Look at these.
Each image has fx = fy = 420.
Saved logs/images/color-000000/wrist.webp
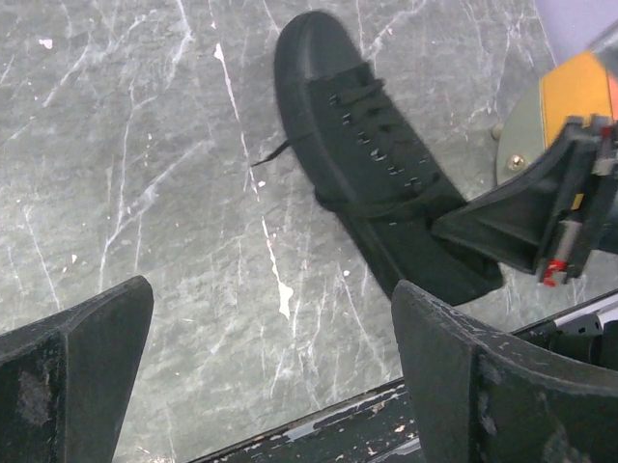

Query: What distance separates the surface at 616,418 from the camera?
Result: Estimated at 5 centimeters.
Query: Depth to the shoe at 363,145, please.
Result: Close to 31 centimeters.
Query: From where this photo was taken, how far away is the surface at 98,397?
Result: That's 10 centimeters.
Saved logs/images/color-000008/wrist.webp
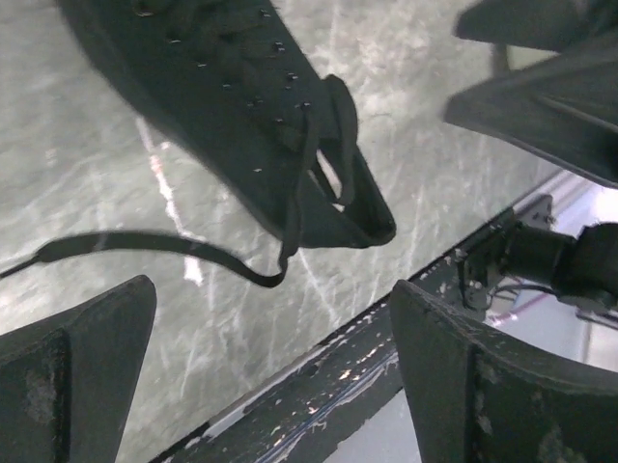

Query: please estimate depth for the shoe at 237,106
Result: 21 centimeters or so.
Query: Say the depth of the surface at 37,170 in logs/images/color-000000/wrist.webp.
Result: It's roughly 38 centimeters from the lens.
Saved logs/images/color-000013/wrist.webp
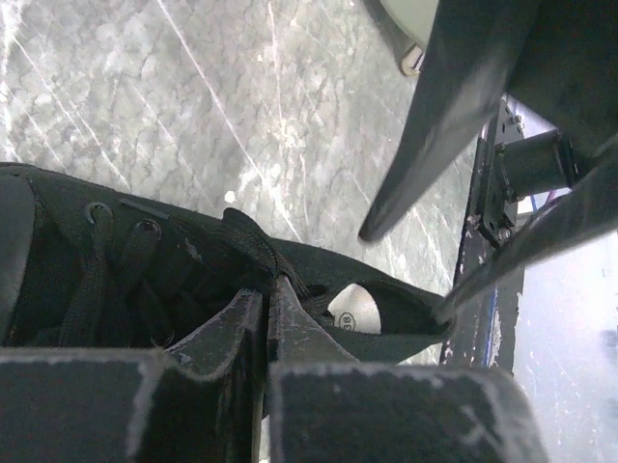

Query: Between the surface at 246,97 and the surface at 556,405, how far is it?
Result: About 48 centimeters, straight-line.
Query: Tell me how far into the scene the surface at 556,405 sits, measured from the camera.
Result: Somewhere near 48 centimeters.
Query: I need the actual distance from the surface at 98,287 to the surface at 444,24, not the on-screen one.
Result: Looks like 13 centimeters.
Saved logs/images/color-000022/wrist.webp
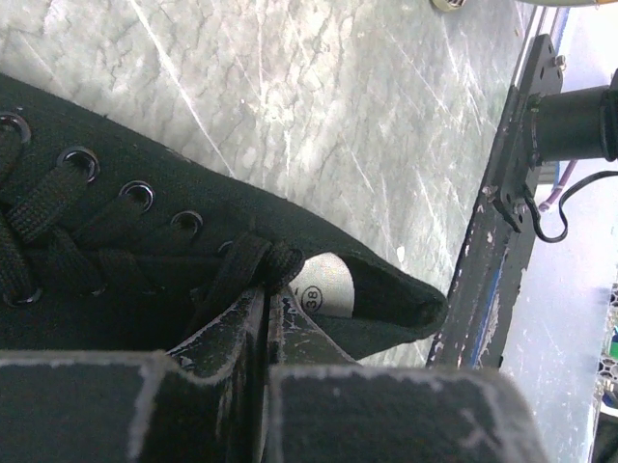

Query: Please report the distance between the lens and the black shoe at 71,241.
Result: The black shoe at 71,241 sits about 10 centimeters away.
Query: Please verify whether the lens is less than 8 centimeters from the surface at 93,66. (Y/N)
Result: N
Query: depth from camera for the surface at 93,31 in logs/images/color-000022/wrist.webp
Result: I'd say 14 centimeters.
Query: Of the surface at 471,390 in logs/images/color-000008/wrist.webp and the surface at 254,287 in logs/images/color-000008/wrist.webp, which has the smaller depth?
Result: The surface at 471,390 in logs/images/color-000008/wrist.webp sits closer.
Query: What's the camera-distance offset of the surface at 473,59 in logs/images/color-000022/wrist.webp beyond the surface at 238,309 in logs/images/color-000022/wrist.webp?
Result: It's 23 centimeters farther away.
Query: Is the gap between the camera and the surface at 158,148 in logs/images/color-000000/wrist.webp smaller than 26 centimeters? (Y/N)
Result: N
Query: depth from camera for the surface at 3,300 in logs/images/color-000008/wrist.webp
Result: Depth: 20 centimeters.
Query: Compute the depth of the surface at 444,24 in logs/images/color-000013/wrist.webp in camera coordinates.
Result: Roughly 11 centimeters from the viewpoint.
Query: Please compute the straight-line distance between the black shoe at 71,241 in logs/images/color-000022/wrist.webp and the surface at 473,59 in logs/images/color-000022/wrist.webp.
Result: Approximately 34 centimeters.
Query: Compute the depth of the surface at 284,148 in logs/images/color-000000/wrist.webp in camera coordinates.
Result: The camera is 49 centimeters from the surface at 284,148 in logs/images/color-000000/wrist.webp.
